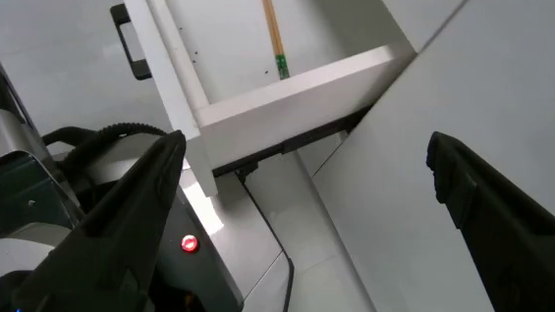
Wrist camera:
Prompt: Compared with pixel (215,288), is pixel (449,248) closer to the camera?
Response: Yes.

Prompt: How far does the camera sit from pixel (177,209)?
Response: 0.520m.

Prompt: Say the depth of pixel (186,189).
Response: 0.527m.

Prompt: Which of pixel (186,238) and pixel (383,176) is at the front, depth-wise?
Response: Pixel (383,176).

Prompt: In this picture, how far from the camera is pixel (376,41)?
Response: 0.460m.

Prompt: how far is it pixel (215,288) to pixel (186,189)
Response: 0.161m.

